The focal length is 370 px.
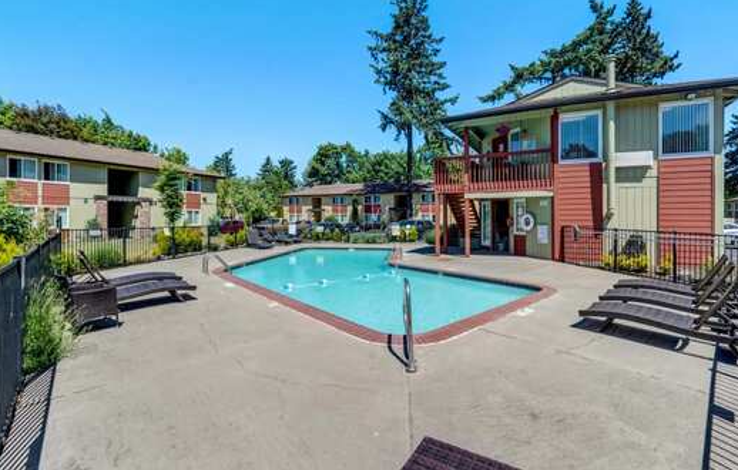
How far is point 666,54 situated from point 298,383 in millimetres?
43230

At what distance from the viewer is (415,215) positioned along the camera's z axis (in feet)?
137

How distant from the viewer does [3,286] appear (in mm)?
3931

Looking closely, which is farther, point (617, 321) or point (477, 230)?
point (477, 230)

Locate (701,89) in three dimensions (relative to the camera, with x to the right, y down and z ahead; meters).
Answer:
(10.43, -4.58, 10.79)

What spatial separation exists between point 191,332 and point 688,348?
7.86 metres

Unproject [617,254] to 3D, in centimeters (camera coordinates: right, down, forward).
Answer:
(822, 61, 1175)

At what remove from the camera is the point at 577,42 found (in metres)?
28.9

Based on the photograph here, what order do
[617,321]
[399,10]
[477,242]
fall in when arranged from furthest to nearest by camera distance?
[399,10], [477,242], [617,321]

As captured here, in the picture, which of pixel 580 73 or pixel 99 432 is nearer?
pixel 99 432

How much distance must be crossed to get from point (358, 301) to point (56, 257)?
768 centimetres

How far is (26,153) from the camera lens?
20864 millimetres

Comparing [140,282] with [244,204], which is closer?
[140,282]

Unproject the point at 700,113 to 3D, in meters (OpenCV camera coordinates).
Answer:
(10.88, -4.01, 11.35)

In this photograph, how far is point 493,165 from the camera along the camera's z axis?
15.1 metres

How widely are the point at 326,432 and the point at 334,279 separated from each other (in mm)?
10455

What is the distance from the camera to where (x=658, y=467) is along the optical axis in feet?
9.32

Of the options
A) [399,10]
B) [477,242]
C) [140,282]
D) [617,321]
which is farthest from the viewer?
[399,10]

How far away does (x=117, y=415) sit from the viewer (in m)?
3.96

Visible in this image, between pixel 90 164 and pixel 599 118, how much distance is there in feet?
93.2

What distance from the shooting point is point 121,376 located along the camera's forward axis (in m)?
4.90

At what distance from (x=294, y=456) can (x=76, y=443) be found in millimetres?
1960

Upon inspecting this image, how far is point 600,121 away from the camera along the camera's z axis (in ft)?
42.1
